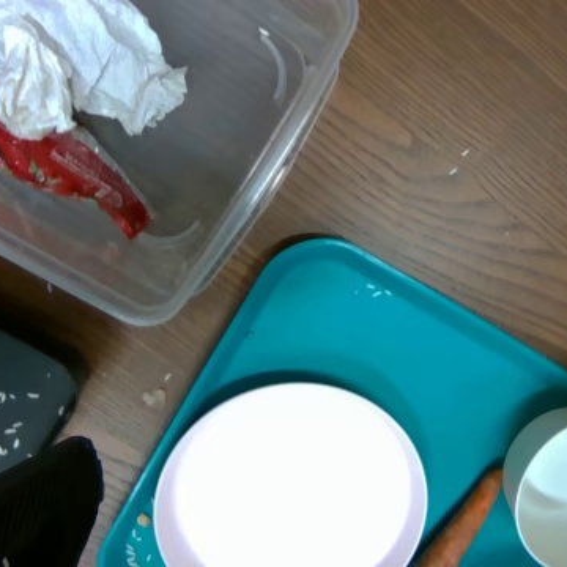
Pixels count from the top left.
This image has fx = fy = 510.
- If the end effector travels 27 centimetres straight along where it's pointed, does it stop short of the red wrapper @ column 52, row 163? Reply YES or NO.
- NO
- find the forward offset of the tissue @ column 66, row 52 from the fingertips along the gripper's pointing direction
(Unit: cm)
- 22.4 centimetres
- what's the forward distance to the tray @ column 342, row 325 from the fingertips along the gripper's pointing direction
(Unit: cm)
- 23.6 centimetres
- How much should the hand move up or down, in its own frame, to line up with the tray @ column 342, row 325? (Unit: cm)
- Down: 11.0 centimetres
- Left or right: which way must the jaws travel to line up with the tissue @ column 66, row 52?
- Left
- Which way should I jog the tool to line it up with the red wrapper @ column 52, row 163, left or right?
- Left
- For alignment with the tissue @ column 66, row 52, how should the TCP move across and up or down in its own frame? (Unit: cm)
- Left: 14.8 centimetres / up: 6.4 centimetres
